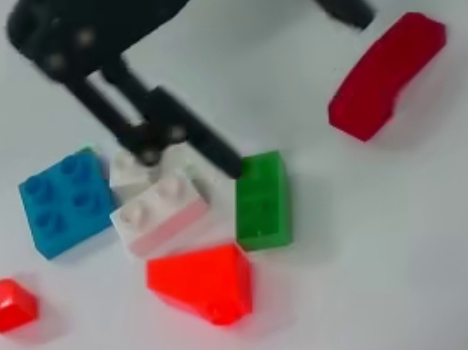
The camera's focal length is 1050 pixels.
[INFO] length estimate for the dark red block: 49 millimetres
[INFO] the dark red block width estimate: 18 millimetres
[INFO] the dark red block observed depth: 354 millimetres
